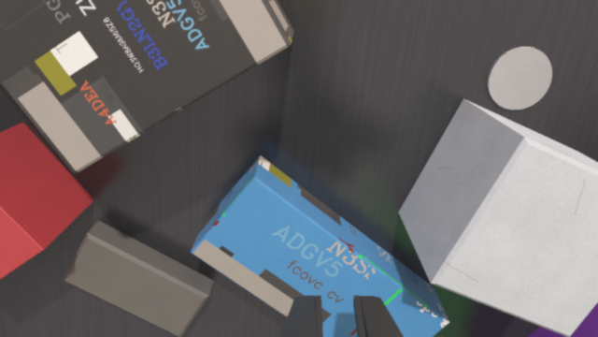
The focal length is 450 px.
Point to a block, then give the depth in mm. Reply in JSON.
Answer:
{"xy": [508, 220], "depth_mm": 142}

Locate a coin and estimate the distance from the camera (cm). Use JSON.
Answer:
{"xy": [519, 78], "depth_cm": 18.0}

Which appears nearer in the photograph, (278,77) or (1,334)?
(278,77)

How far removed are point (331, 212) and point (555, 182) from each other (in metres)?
0.090

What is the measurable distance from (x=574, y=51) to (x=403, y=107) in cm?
6.9

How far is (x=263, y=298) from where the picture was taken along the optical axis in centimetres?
18.9

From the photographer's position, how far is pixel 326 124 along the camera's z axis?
189mm

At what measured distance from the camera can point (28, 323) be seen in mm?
226

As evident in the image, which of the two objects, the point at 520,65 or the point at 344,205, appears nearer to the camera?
the point at 520,65

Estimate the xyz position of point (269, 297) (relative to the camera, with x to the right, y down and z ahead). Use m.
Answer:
(-0.012, 0.054, 0.189)

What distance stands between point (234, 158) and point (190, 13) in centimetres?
8.5

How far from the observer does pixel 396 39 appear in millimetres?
177

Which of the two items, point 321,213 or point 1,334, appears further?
point 1,334

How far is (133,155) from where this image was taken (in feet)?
0.638

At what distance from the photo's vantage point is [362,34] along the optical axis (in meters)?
0.176

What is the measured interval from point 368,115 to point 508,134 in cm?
6.0

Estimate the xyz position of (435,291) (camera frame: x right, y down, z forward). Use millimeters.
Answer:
(66, 59, 218)

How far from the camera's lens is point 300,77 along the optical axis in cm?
18.2

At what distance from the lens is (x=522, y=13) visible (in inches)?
6.82

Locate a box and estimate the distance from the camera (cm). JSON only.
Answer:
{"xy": [309, 256], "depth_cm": 18.2}
